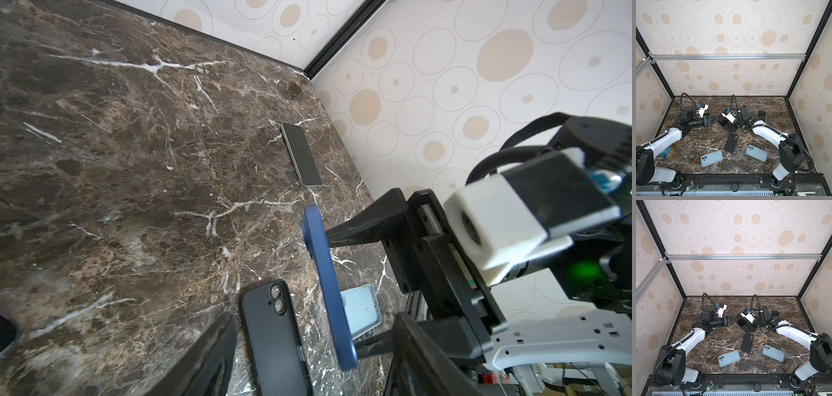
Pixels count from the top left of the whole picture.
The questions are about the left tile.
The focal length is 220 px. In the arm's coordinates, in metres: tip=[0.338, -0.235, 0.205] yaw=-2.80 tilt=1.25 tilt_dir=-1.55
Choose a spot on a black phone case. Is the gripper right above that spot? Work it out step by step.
Black phone case: pixel (274, 343)
Going straight down, the gripper lands at: (164, 357)
Error right in the image ≈ 0.122 m
Error up in the image ≈ 0.019 m
Image right, in the arm's axes = (cos(yaw), sin(yaw)) = (cos(-2.80), sin(-2.80)) = (-0.942, -0.335)
Image up, in the arm's axes = (-sin(yaw), cos(yaw)) = (0.335, -0.942)
Move = error right × image right + error up × image up = 0.122 × (-0.942, -0.335) + 0.019 × (0.335, -0.942) = (-0.109, -0.059) m
Goal = tip + move = (0.338, -0.235) + (-0.109, -0.059) = (0.229, -0.294) m
Distance to move = √((-0.109)² + (-0.059)²) = 0.124 m
Lined up (within 0.02 m)? 0.124 ≥ 0.02, so no
